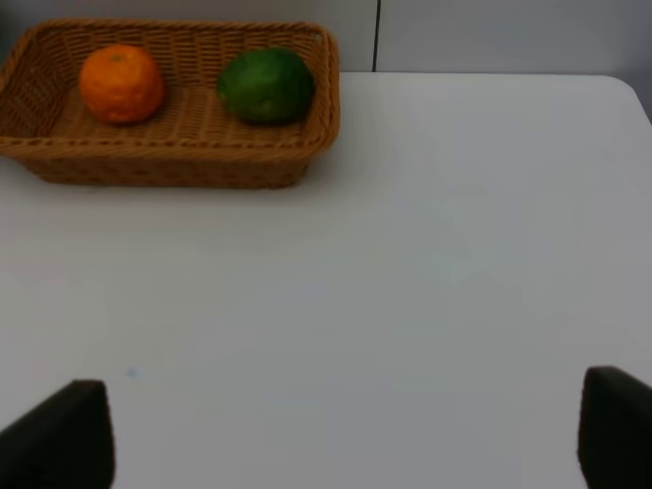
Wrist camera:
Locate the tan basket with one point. (174, 164)
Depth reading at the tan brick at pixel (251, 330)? not visible
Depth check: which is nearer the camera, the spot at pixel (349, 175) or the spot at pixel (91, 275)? the spot at pixel (91, 275)
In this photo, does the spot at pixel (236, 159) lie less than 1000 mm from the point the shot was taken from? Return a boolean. true
